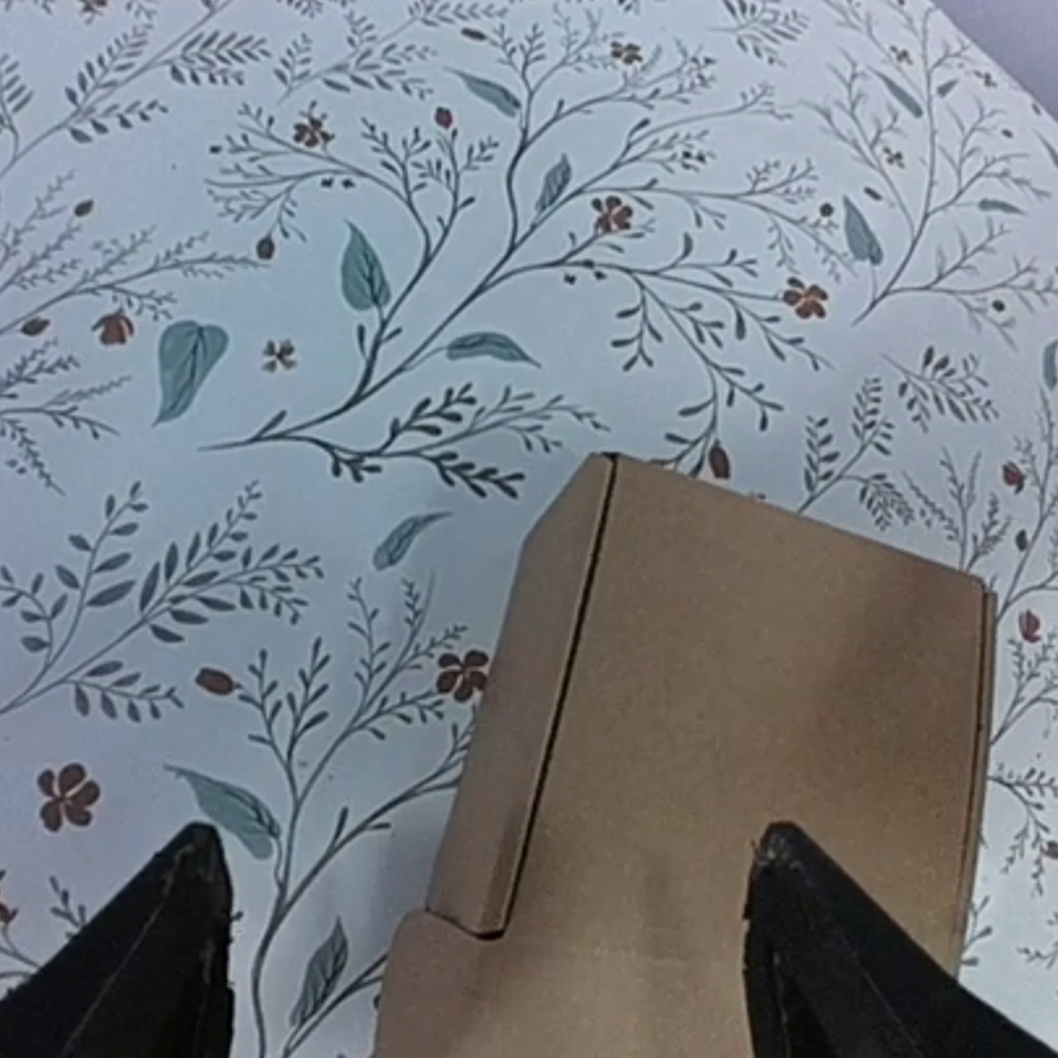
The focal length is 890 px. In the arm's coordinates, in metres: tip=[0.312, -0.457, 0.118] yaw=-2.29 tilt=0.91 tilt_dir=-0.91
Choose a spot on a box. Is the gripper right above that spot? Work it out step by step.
Box: pixel (719, 667)
Where the gripper would land: (375, 849)
Offset right in the picture ≈ 0.061 m
Offset up in the picture ≈ 0.037 m
Picture right, in the arm's axes = (cos(yaw), sin(yaw)) = (cos(-2.29), sin(-2.29)) = (-0.659, -0.752)
Picture up, in the arm's axes = (-sin(yaw), cos(yaw)) = (0.752, -0.659)
Move = offset right × picture right + offset up × picture up = 0.061 × (-0.659, -0.752) + 0.037 × (0.752, -0.659) = (-0.012, -0.070) m
New position = tip + move = (0.312, -0.457) + (-0.012, -0.070) = (0.300, -0.527) m
Length of the move = √((-0.012)² + (-0.070)²) = 0.071 m
Lined up (within 0.02 m)? 0.071 ≥ 0.02, so no
